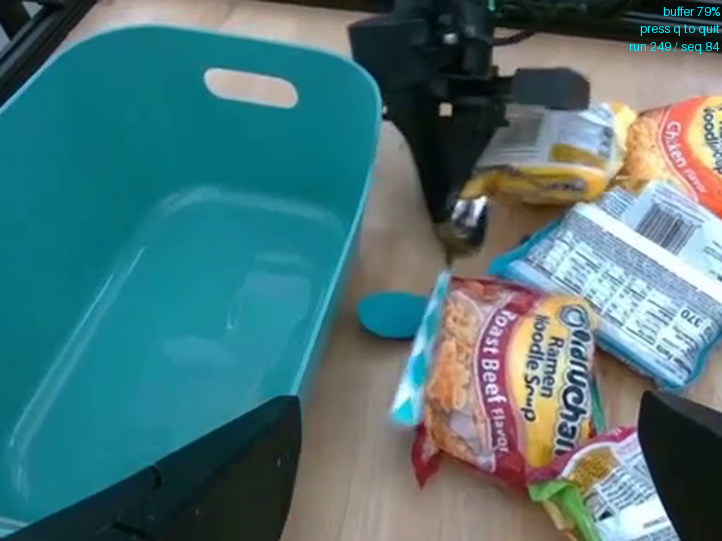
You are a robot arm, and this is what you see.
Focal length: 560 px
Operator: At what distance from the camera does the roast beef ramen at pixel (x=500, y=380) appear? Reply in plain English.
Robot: Its depth is about 292 millimeters.
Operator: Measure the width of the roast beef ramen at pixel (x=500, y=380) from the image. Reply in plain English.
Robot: About 103 millimeters across.
